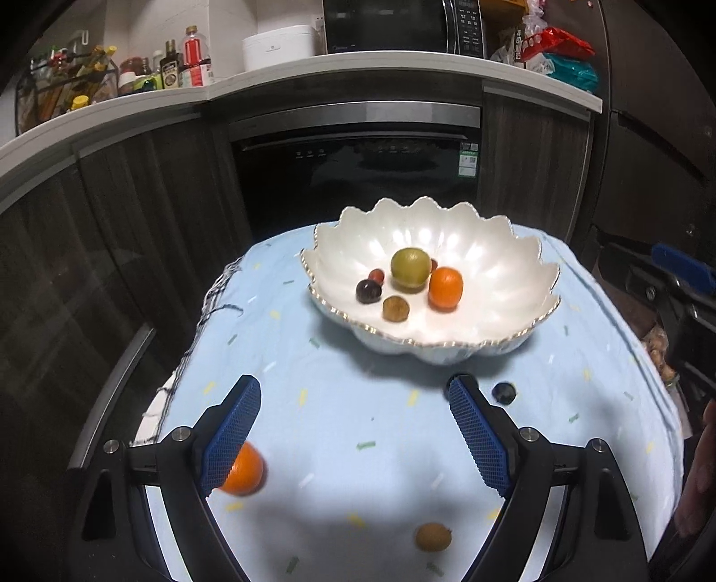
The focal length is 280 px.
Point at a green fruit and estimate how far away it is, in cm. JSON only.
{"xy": [411, 265], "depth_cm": 29.0}
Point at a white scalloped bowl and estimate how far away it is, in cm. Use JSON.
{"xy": [508, 296], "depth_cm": 28.2}
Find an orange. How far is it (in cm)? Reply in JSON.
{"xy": [247, 471], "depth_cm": 14.9}
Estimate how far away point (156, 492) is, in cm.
14.2
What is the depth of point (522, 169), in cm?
50.4
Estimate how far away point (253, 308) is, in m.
0.313
